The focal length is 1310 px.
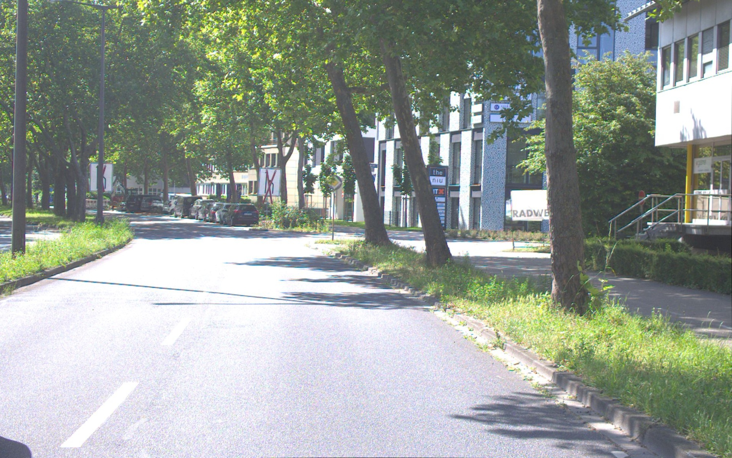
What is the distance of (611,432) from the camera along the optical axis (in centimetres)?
924

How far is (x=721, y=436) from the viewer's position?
8241 mm

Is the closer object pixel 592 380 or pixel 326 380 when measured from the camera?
pixel 592 380

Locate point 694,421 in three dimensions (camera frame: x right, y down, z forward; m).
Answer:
(2.18, 1.29, 8.60)

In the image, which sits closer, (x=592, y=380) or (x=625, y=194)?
(x=592, y=380)

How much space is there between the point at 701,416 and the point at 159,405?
410cm

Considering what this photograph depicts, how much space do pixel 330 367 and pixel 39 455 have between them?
16.3 ft

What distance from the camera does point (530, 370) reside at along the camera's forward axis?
12859mm

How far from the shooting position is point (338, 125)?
43023 mm

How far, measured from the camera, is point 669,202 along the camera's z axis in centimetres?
5264

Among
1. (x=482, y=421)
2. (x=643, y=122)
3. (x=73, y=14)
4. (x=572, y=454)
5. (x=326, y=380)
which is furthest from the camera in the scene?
(x=73, y=14)

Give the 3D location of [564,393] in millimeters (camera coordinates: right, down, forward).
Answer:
(1698, 1423, 11067)

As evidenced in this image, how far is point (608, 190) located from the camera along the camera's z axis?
174 ft

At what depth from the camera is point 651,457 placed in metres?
8.41

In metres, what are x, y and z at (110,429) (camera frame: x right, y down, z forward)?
(-1.75, 1.41, 9.04)

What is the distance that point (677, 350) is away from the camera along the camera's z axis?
12.7 metres

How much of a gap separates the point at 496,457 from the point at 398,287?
1672 cm

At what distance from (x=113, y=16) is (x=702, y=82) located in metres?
38.1

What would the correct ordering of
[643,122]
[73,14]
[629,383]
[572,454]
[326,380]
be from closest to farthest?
[572,454] → [629,383] → [326,380] → [643,122] → [73,14]

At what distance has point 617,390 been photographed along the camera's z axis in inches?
396

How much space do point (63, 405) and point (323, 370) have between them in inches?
122

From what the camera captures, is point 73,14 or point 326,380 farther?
point 73,14

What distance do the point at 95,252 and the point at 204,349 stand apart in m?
21.2
